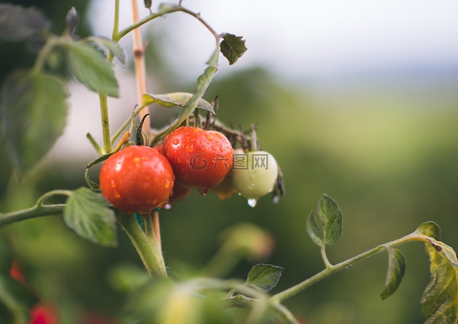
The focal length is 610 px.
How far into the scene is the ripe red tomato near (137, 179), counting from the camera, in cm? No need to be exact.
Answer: Approx. 28cm
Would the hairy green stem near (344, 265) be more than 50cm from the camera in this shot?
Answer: No
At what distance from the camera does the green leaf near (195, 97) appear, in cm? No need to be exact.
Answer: Approx. 27cm
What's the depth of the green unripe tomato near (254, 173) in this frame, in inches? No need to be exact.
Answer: Approx. 13in
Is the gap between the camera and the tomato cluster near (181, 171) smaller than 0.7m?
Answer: Yes
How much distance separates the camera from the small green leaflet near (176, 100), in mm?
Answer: Approx. 289mm
